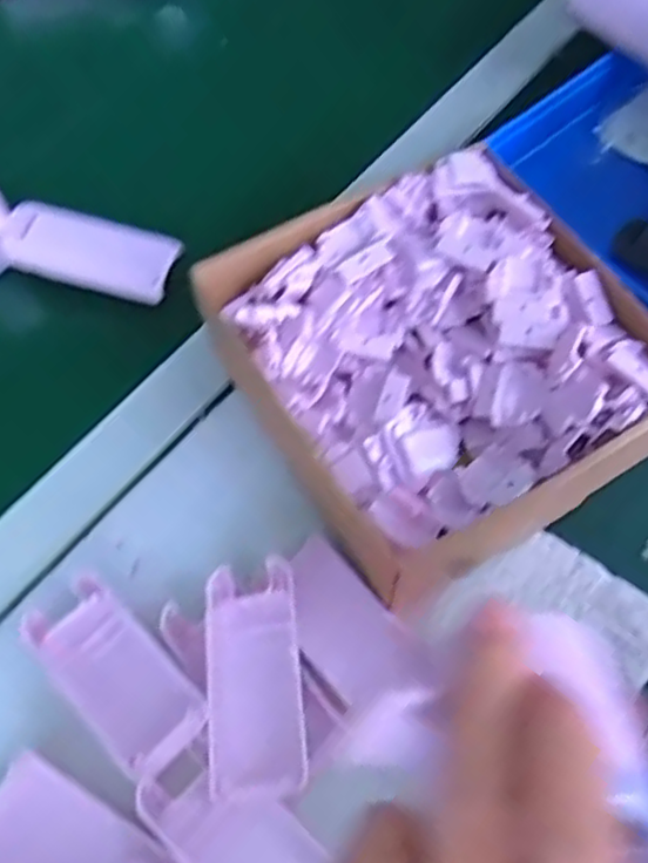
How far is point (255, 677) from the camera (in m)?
0.359
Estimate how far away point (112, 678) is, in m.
0.361
